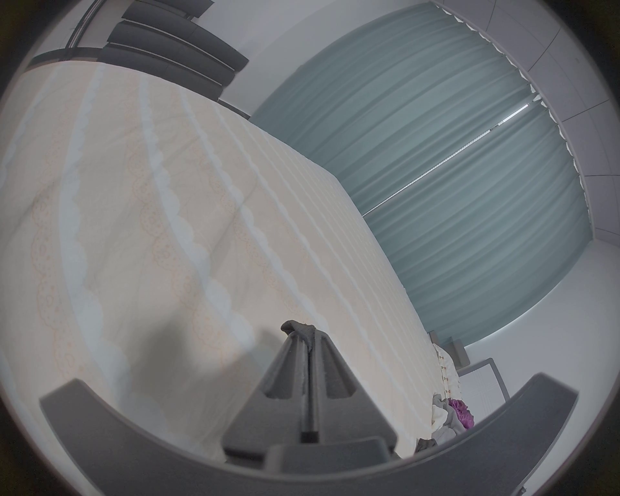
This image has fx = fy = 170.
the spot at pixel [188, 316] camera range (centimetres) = 8
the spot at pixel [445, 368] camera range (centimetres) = 80
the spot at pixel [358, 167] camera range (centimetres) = 128
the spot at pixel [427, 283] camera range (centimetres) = 123
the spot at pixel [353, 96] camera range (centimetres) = 115
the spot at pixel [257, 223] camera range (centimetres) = 18
